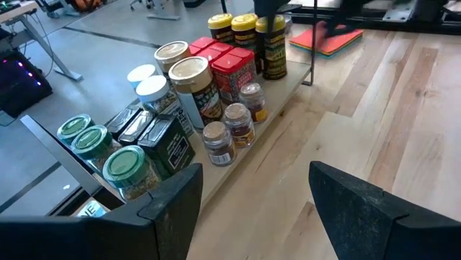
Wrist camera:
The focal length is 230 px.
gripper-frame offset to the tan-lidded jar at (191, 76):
6.5 cm left, 1.8 cm up and 21.9 cm forward
